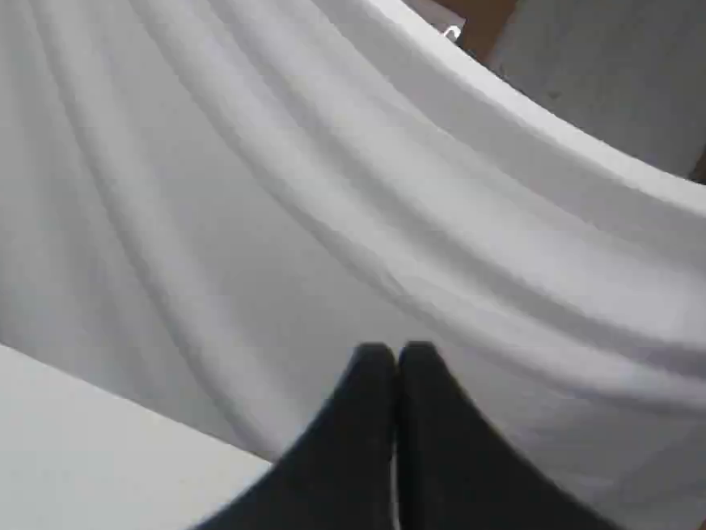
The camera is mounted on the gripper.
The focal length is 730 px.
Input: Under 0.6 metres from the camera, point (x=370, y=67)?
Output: no
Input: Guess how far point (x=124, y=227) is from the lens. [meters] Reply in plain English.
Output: Roughly 1.124 metres.
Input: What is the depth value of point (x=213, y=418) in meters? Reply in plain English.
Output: Its depth is about 1.179 metres.
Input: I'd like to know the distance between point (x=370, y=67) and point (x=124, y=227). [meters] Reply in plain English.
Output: Straight line: 0.442 metres.
